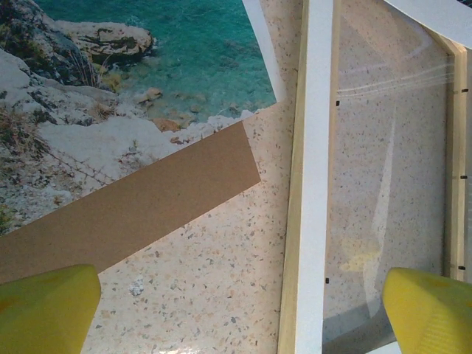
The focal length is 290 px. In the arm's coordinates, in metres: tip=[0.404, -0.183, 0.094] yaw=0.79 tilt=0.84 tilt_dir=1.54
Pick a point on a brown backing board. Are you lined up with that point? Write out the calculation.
Brown backing board: at (133, 214)
Going straight down, the gripper lands at: (149, 247)
Offset right in the image ≈ -0.009 m
Offset up in the image ≈ 0.018 m
Image right, in the arm's axes = (cos(yaw), sin(yaw)) = (cos(0.79), sin(0.79)) = (0.704, 0.710)
Image up, in the arm's axes = (-sin(yaw), cos(yaw)) = (-0.710, 0.704)
Move = offset right × image right + offset up × image up = -0.009 × (0.704, 0.710) + 0.018 × (-0.710, 0.704) = (-0.019, 0.006) m
Target = tip + move = (0.404, -0.183) + (-0.019, 0.006) = (0.385, -0.177) m
Length of the move = √((-0.019)² + 0.006²) = 0.01992 m
Lined up (within 0.02 m)? 0.01992 < 0.02, so yes
